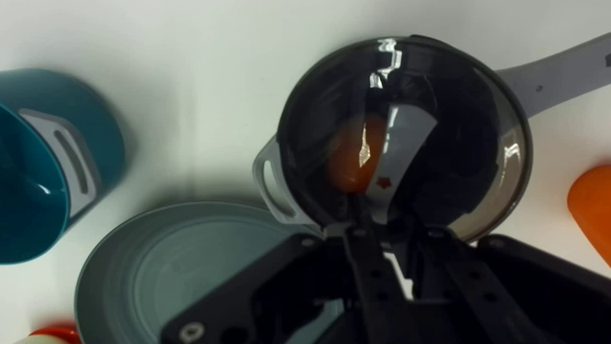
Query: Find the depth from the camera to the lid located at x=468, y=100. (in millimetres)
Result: 155 millimetres
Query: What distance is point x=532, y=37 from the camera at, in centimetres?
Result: 23.8 centimetres
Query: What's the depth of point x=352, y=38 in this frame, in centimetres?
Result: 24.5 centimetres
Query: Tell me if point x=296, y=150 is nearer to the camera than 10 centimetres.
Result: no
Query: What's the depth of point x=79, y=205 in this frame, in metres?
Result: 0.217 metres
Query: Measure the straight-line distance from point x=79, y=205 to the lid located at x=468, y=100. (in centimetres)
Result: 21.7 centimetres
